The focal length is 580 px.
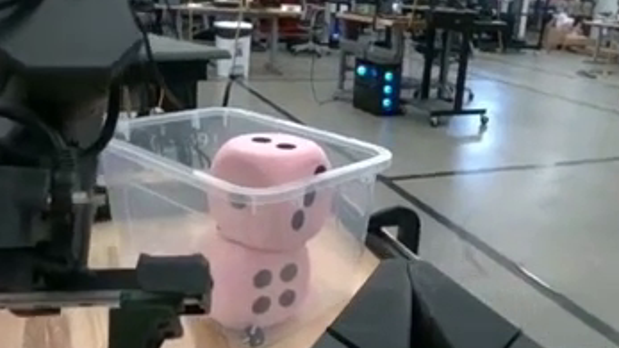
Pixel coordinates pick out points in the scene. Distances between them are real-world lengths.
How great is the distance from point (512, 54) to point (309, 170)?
6828 mm

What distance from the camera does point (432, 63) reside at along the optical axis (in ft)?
16.491

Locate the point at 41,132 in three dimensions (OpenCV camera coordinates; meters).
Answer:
(-0.120, -0.018, 0.270)

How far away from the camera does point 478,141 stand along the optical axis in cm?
446.8

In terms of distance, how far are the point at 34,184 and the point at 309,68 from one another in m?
6.158

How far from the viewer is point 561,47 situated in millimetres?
6486

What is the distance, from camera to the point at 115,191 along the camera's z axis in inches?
23.44

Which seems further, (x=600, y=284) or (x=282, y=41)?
(x=282, y=41)

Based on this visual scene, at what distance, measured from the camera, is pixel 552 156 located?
419.6 centimetres

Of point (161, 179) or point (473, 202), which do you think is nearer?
point (161, 179)

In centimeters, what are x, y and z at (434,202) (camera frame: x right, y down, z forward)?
(70.1, 15.9, 319.1)

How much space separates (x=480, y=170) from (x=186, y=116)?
338.6 cm

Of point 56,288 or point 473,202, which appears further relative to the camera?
point 473,202

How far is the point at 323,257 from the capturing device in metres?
0.539

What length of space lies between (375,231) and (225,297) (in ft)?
0.814

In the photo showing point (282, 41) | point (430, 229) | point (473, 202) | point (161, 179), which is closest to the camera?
point (161, 179)

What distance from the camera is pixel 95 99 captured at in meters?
0.279

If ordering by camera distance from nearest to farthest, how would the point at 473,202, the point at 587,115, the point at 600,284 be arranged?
the point at 600,284 → the point at 473,202 → the point at 587,115

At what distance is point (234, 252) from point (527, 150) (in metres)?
4.145

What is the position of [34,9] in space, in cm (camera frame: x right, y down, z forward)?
(-11.9, -7.2, 26.1)

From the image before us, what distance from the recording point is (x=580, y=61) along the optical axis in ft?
21.385

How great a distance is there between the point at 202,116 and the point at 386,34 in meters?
4.920

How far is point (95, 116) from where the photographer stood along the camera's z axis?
11.55 inches
